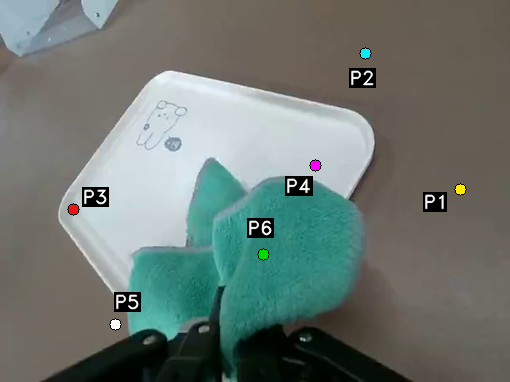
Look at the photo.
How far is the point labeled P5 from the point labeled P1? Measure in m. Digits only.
0.277
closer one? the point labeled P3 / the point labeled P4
point labeled P4
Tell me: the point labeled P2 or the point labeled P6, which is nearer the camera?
point labeled P6
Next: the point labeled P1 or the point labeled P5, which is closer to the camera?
point labeled P1
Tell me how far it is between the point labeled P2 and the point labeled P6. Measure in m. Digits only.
0.225
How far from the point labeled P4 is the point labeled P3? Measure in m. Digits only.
0.288
